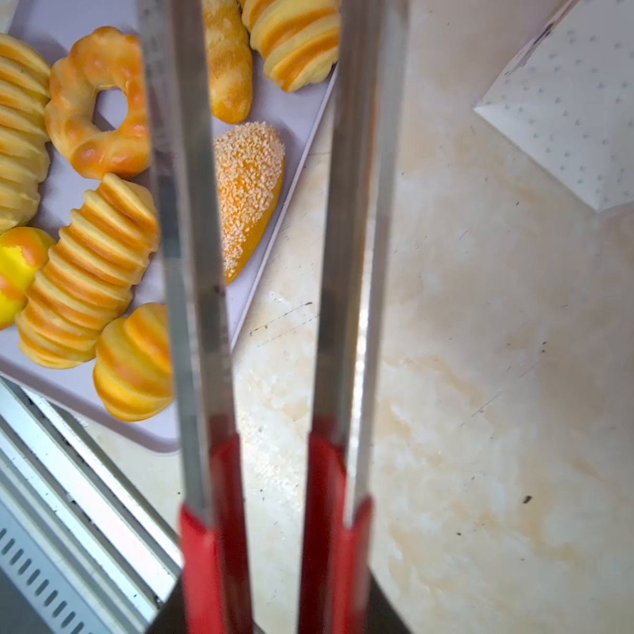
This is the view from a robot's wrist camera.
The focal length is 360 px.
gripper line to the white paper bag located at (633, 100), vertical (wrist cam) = 10 centimeters up
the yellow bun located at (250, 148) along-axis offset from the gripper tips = 19 centimeters
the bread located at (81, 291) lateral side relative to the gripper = Left
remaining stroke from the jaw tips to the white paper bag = 13 centimeters
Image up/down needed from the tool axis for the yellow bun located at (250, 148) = Up
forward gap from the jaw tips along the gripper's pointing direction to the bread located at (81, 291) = 17 centimeters
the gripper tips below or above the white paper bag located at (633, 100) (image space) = Below
